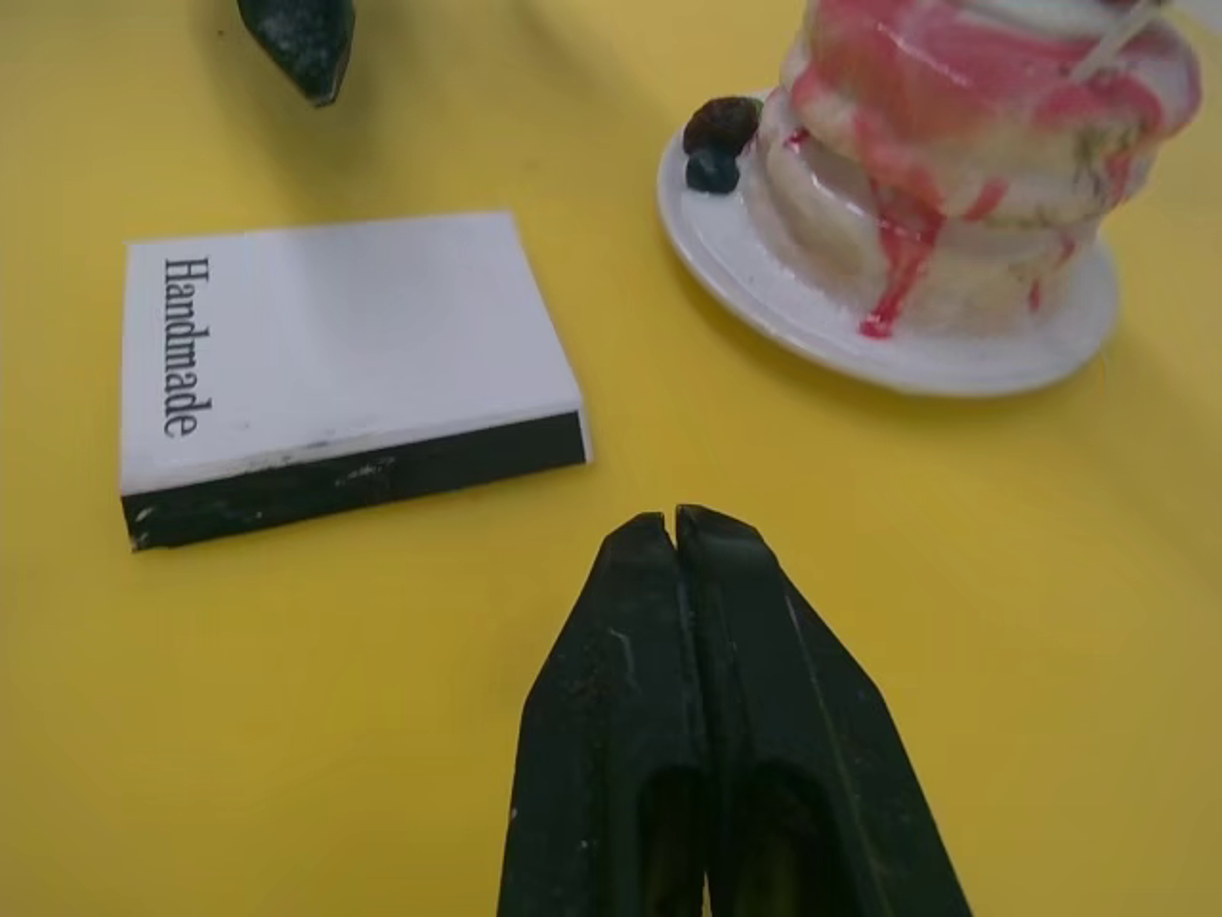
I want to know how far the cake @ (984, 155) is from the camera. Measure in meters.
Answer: Around 0.143 m.
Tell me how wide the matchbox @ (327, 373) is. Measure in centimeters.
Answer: Around 8.0 cm.
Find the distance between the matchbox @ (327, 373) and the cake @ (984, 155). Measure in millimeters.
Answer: Around 132 mm.
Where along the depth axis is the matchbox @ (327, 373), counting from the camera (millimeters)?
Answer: Around 138 mm.
